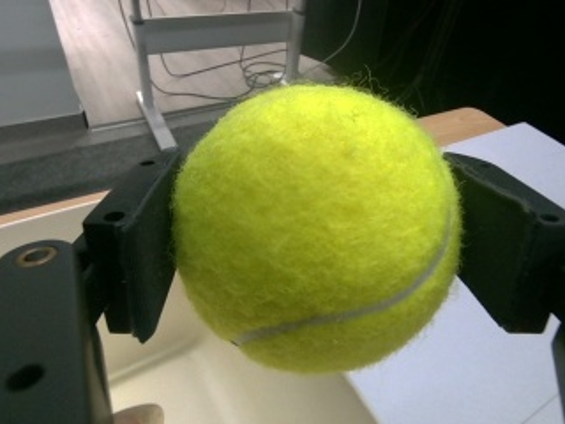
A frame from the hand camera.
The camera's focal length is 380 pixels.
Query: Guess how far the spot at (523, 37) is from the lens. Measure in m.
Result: roughly 1.254 meters
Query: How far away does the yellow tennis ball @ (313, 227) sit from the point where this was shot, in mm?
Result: roughly 78 millimeters
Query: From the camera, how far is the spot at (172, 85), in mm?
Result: roughly 2081 millimeters
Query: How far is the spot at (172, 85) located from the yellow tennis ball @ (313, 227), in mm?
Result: roughly 2203 millimeters
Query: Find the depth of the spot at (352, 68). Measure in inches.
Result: roughly 78.8 inches
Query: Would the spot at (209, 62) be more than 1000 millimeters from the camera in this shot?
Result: yes
